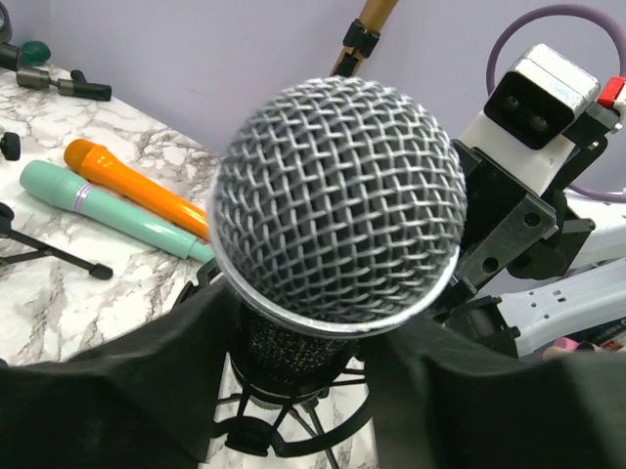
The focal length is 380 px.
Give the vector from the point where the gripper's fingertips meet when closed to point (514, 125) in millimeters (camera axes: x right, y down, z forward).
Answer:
(119, -83, 66)

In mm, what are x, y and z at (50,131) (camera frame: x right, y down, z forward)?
(-377, -153, 538)

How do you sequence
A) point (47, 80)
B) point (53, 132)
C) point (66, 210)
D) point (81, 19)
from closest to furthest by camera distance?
point (66, 210) < point (53, 132) < point (47, 80) < point (81, 19)

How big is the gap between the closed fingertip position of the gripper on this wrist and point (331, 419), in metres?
0.335

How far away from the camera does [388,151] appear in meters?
0.074

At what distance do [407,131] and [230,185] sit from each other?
0.122 feet

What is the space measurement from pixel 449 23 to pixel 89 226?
0.564m

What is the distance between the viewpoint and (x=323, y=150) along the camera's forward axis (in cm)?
7.2

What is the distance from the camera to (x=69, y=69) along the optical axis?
2.194ft

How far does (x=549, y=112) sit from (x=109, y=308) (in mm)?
414

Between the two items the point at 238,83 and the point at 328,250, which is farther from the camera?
the point at 238,83

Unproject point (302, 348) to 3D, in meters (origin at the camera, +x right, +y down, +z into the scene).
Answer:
(-0.004, 0.031, 0.108)

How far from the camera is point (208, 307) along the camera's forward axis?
0.338ft

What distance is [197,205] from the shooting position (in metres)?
0.575

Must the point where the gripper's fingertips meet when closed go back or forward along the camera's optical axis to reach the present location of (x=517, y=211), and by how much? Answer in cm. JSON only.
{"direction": "forward", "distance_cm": 5.8}

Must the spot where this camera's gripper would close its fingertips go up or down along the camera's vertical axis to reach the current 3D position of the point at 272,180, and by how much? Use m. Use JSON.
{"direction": "up", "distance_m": 0.030}

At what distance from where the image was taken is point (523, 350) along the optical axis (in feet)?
1.432

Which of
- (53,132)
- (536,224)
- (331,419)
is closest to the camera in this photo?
(536,224)

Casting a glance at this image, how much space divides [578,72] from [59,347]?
43.7 centimetres

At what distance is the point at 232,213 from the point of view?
77 mm

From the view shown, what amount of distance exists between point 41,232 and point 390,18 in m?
0.544

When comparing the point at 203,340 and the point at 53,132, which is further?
the point at 53,132

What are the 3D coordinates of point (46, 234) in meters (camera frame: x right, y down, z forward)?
(-0.300, -0.006, 0.422)

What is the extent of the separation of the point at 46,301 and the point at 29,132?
28.4 cm

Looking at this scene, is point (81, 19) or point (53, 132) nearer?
point (53, 132)

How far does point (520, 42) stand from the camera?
55.4 cm

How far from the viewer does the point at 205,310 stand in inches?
3.98
